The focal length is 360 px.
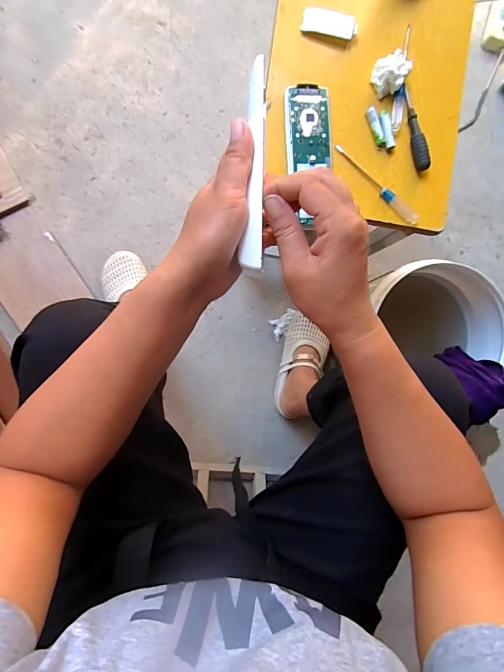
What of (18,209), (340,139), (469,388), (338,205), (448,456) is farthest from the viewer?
(18,209)

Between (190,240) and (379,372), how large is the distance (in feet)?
0.578

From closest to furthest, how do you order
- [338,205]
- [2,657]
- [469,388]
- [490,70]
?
[2,657], [338,205], [469,388], [490,70]

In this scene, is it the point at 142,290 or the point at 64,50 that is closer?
the point at 142,290

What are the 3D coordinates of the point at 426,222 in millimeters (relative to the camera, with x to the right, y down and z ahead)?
(207, -134, 428)

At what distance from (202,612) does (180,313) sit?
21.2 centimetres

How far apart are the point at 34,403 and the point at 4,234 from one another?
0.670 metres

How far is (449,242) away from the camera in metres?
0.878

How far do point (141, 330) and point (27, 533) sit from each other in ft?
0.488

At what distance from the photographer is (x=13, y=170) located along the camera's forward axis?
0.779m

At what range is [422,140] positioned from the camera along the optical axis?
16.11 inches

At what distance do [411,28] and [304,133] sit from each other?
7.32 inches

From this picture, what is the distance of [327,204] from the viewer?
25.3 cm

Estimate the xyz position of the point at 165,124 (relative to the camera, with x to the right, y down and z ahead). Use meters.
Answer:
(-0.196, -0.479, 0.818)

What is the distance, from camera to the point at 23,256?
2.566ft

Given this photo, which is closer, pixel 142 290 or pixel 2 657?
pixel 2 657

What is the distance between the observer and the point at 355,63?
41.5cm

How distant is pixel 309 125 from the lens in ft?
1.307

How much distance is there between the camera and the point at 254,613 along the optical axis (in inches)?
10.20

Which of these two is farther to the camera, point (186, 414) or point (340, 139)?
point (186, 414)

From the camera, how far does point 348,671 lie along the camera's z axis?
20.2 centimetres

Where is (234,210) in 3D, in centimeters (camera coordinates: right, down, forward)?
(-1.2, -8.9, 25.6)

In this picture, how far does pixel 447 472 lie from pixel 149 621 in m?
0.248
